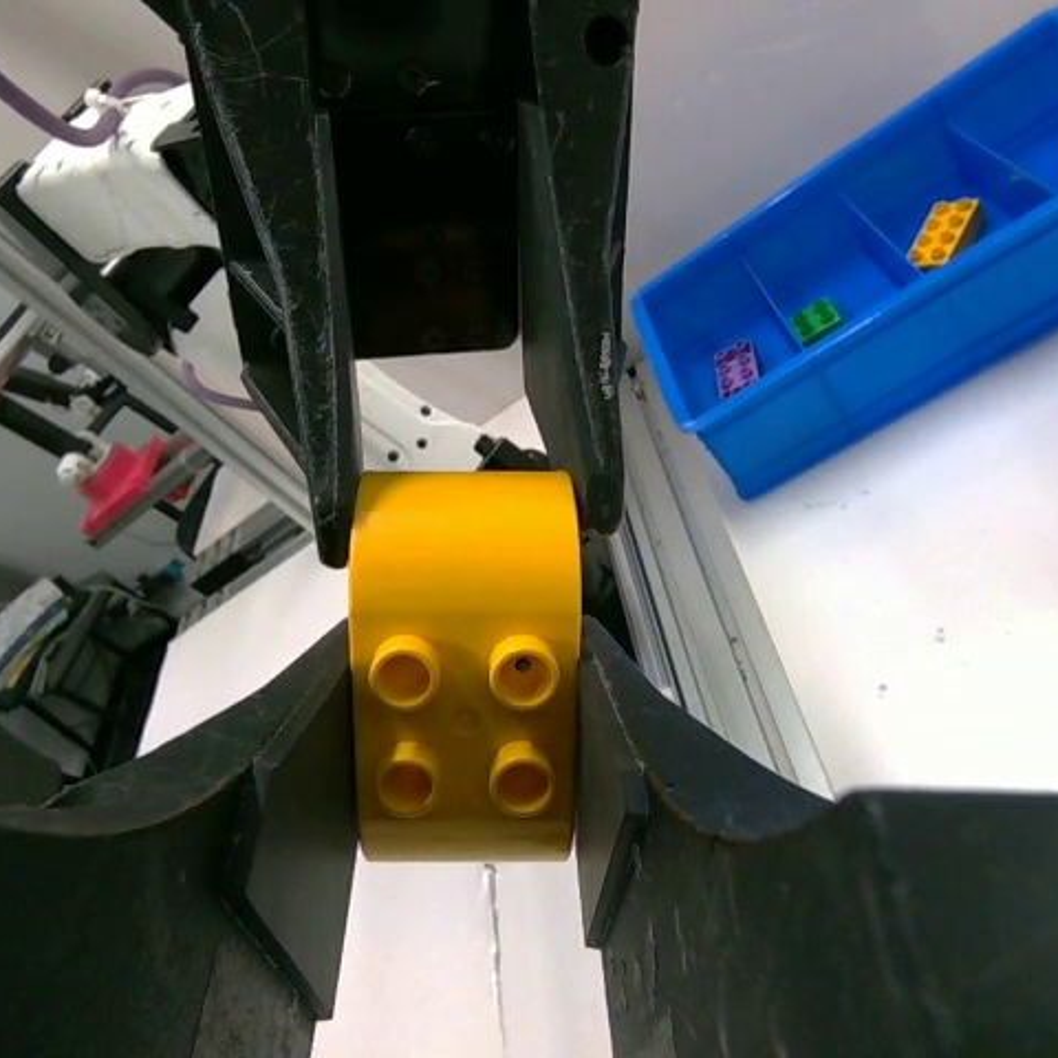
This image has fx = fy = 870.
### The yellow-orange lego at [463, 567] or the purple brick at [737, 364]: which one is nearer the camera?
The yellow-orange lego.

